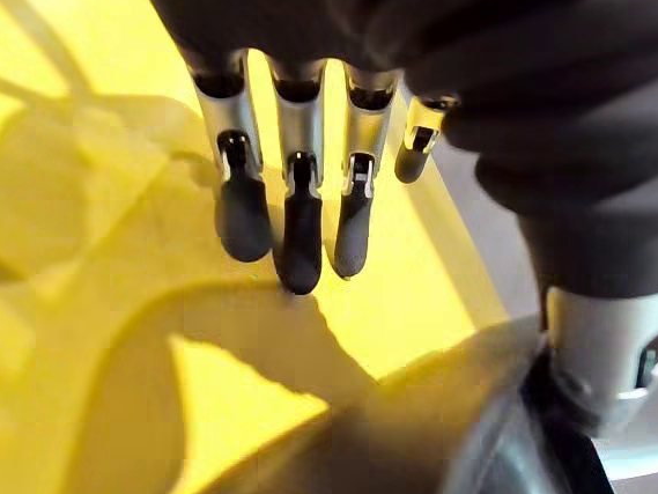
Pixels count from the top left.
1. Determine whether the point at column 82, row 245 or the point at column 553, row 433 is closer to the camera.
The point at column 553, row 433.
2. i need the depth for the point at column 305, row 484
2.7in.
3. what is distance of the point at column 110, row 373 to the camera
4.6in.
